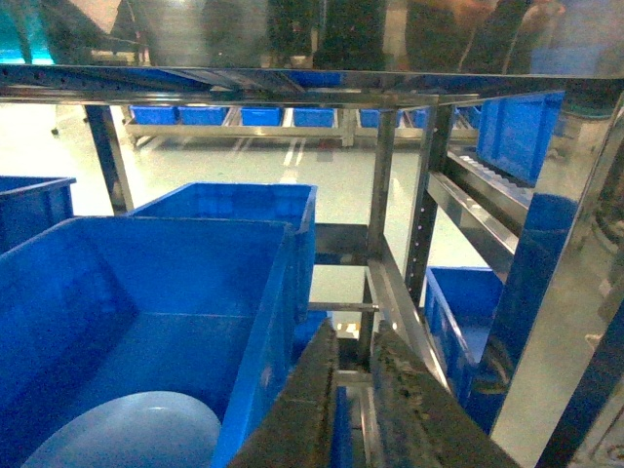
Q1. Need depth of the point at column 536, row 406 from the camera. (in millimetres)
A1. Depth: 231 millimetres.

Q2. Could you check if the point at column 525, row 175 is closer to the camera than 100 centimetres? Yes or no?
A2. Yes.

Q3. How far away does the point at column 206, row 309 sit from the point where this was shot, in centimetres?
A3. I'd say 62.6 centimetres.

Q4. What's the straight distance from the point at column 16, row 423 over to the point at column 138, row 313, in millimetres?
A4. approx 219 millimetres

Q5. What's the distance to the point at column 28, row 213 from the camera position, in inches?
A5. 35.0 inches.

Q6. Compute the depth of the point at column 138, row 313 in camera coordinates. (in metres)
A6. Roughly 0.634 metres from the viewpoint.

